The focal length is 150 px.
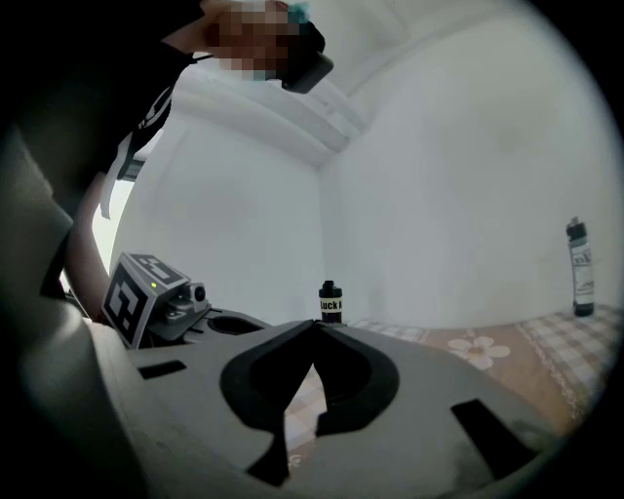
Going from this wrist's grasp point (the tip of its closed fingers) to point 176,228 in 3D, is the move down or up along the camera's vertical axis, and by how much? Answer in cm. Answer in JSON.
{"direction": "up", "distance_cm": 13.2}

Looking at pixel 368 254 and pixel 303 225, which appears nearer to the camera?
pixel 368 254

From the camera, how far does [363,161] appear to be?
30.86 inches

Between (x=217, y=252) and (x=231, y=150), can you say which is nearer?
(x=217, y=252)

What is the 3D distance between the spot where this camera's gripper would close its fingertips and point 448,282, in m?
0.58

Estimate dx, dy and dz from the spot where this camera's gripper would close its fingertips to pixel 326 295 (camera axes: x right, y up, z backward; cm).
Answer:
(5.3, -11.7, -39.1)

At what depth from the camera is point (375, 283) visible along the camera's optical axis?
64.3cm

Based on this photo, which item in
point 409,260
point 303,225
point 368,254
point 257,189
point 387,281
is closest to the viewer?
point 409,260

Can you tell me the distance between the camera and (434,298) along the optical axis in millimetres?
437

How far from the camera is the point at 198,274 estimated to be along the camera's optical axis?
20.20 inches

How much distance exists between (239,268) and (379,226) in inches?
26.98

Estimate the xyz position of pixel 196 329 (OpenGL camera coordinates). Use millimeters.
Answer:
(-104, -74, -100)

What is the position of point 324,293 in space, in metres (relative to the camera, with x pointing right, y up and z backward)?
(0.040, -0.165, -0.502)

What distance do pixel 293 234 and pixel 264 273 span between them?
286 mm

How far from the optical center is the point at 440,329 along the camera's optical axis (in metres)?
0.38

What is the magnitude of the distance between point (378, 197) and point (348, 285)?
0.48 metres

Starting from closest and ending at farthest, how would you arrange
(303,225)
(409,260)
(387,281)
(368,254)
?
1. (409,260)
2. (387,281)
3. (368,254)
4. (303,225)

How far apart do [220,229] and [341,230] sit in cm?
64.4

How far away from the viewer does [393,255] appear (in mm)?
596

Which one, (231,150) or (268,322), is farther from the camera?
(231,150)

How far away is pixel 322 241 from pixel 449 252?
0.71m

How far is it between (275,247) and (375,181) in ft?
2.09

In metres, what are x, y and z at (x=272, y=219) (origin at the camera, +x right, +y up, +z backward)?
(-0.223, 0.152, -0.790)

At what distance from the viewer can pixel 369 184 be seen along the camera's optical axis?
739mm

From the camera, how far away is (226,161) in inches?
27.31

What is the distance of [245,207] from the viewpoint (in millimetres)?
710

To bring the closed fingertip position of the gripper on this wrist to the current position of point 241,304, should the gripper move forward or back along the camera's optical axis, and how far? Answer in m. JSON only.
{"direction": "forward", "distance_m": 0.483}
